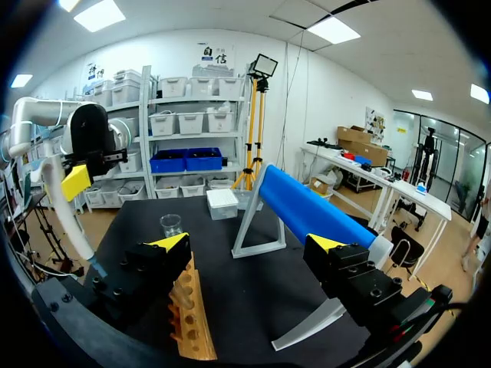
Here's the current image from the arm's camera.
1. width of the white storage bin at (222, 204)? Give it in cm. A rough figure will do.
11
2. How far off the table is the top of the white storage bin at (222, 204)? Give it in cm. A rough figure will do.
7
